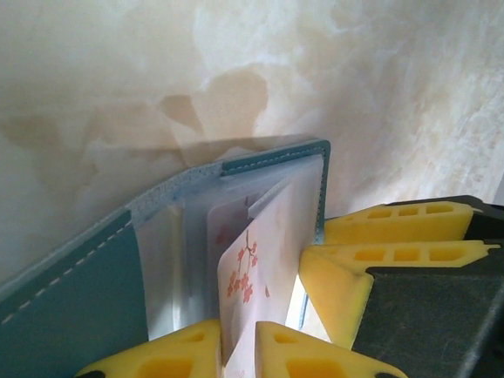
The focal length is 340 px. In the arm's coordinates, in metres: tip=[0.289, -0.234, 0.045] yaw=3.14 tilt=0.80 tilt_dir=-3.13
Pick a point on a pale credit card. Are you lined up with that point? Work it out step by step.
Pale credit card: at (256, 253)
Spot straight below the gripper: (231, 330)
Error right in the picture ~ 0.015 m
Error up in the picture ~ 0.017 m
Picture right, in the arm's axes = (cos(yaw), sin(yaw)) = (cos(3.14), sin(3.14)) = (-1.000, 0.002)
Picture up, in the arm's axes = (-sin(yaw), cos(yaw)) = (-0.002, -1.000)
Move = error right * picture right + error up * picture up = 0.015 * (-1.000, 0.002) + 0.017 * (-0.002, -1.000) = (-0.015, -0.017) m
New position = tip + move = (0.289, -0.234) + (-0.015, -0.017) = (0.274, -0.251) m
Distance to move = sqrt((-0.015)**2 + (-0.017)**2) = 0.023 m
Lined up (within 0.02 m)? 0.023 >= 0.02, so no
